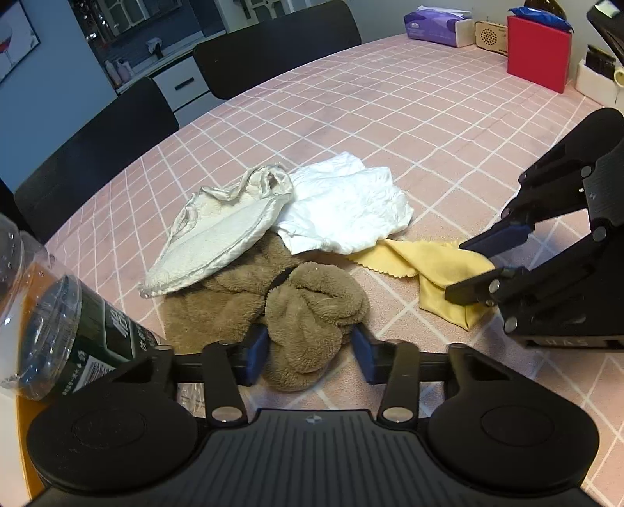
| the surface at x=239, y=376 → the surface at x=234, y=276 length | 66 millimeters |
| the surface at x=381, y=58 z distance from camera | 452 millimeters |
| distance the surface at x=453, y=112 to the surface at x=463, y=360 | 320 millimeters |
| the surface at x=453, y=202-to-surface at x=71, y=181 depth gap | 195 millimeters |
| nearer of the surface at x=234, y=276 and the surface at x=463, y=360 | the surface at x=463, y=360 |
| the surface at x=453, y=112 depth from viewpoint | 291 millimeters |
| the surface at x=239, y=376 camera distance | 95 millimeters |
